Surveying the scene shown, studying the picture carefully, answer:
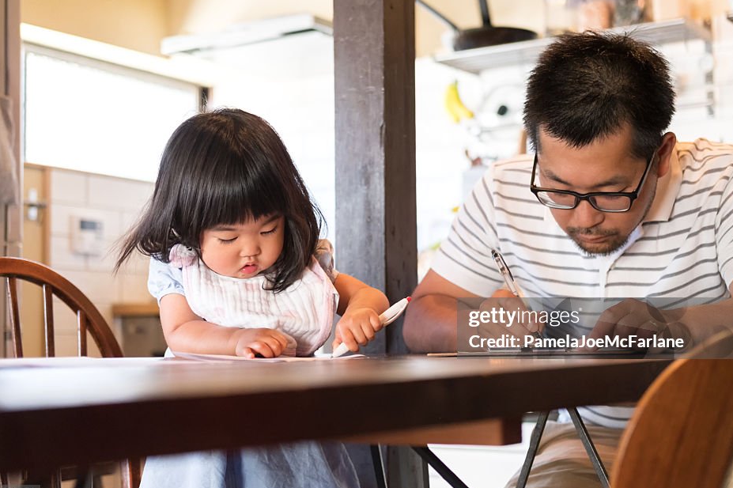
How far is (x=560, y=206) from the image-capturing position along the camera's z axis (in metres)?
1.73

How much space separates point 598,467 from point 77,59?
3.97 meters

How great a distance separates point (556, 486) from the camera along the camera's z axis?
1.67m

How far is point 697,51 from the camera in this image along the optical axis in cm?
411

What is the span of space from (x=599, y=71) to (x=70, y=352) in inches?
130

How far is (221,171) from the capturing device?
1.61m

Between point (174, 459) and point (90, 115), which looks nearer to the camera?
point (174, 459)

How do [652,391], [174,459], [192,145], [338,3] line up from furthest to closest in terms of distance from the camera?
[338,3] > [192,145] > [174,459] > [652,391]

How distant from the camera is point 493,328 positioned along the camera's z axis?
1.47 meters

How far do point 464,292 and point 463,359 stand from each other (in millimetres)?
843

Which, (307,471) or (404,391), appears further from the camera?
(307,471)

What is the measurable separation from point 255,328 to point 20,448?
3.42ft

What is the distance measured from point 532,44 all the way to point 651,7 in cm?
51

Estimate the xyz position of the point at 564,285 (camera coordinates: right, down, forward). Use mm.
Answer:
(392, 83, 1920)

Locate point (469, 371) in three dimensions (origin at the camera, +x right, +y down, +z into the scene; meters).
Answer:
(0.09, 0.11, 0.80)

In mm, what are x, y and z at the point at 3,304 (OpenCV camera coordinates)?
(-1227, 203, 3291)

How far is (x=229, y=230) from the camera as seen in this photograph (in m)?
1.58

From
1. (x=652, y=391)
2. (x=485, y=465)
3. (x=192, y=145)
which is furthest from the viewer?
(x=485, y=465)

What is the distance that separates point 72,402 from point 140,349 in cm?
424

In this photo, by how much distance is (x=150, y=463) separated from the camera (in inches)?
55.6

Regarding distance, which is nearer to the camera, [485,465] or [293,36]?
[485,465]

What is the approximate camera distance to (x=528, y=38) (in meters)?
4.28

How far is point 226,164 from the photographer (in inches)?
64.0
